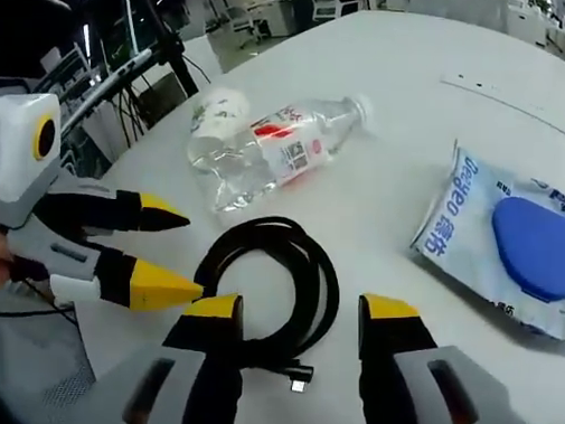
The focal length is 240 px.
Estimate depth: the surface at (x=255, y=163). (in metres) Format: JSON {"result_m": 0.180}
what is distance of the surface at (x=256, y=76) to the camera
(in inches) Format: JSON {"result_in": 16.0}
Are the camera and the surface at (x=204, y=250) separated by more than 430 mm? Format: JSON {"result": false}
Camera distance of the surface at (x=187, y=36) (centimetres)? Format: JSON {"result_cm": 198.4}
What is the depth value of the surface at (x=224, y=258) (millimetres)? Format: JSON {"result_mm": 184}
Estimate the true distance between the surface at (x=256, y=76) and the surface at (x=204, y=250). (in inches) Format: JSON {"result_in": 14.3}
